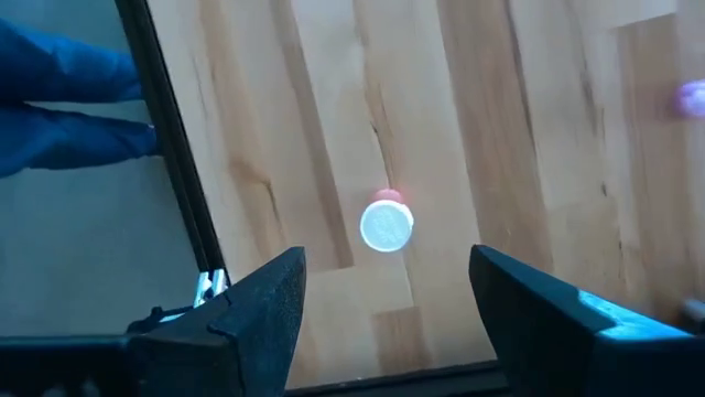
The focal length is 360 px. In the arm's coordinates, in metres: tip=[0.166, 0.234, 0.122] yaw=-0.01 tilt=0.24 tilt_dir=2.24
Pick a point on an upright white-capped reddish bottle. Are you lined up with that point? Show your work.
Upright white-capped reddish bottle: at (387, 225)
Spot straight below the gripper: (403, 211)
Gap right in the picture: about -0.008 m
Gap up in the picture: about -0.008 m
Picture right, in the arm's axes = (cos(yaw), sin(yaw)) = (cos(-0.01), sin(-0.01)) = (1.000, -0.010)
Picture up, in the arm's axes = (-sin(yaw), cos(yaw)) = (0.010, 1.000)
Move = gap right * picture right + gap up * picture up = -0.008 * (1.000, -0.010) + (-0.008) * (0.010, 1.000) = (-0.008, -0.008) m
Goal = tip + move = (0.166, 0.234) + (-0.008, -0.008) = (0.158, 0.226) m
Distance to move = sqrt((-0.008)^2 + (-0.008)^2) = 0.011 m
Lined up (within 0.02 m)? 0.011 < 0.02, so yes
